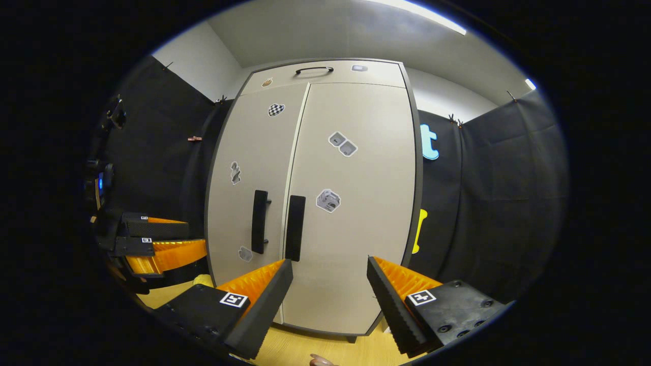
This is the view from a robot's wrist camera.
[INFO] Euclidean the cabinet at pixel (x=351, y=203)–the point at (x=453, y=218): 1020 millimeters
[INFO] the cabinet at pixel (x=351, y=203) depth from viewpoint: 281 millimeters
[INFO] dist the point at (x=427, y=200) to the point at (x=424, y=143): 431 millimeters
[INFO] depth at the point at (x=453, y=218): 834 millimeters
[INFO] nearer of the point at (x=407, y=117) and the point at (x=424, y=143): the point at (x=407, y=117)
